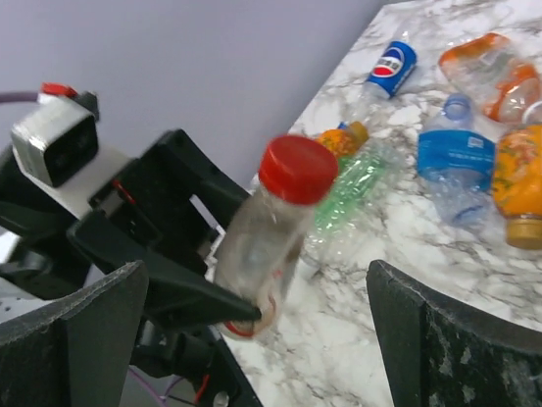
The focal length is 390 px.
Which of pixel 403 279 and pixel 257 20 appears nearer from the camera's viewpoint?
pixel 403 279

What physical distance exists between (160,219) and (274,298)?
10.1cm

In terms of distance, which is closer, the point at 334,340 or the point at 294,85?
the point at 334,340

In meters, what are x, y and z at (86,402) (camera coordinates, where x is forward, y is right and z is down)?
(0.097, -0.048, 0.052)

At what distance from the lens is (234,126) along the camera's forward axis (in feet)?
2.640

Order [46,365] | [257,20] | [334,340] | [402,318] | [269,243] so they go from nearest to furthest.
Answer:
[46,365], [402,318], [269,243], [334,340], [257,20]

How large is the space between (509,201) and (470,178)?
0.052 meters

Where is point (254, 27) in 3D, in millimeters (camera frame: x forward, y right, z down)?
(762, -33, -343)

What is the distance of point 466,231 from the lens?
42.9cm

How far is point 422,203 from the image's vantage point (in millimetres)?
489

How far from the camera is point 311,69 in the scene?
846 millimetres

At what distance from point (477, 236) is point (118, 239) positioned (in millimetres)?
369

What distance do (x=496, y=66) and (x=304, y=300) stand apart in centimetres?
39.0

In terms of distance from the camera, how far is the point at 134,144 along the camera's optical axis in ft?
2.379

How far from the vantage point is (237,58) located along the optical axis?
765 mm

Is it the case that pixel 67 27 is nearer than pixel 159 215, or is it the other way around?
pixel 159 215

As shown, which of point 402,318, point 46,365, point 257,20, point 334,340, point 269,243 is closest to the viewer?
point 46,365

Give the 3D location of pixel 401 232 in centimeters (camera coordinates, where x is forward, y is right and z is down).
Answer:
(48.8, 16.6, 3.8)

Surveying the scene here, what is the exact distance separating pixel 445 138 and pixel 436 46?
0.877 ft

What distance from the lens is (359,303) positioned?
0.474 metres

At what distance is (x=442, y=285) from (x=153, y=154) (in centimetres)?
33.0

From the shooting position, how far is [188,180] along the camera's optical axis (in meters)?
0.283

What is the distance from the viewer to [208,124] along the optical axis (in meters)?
0.778
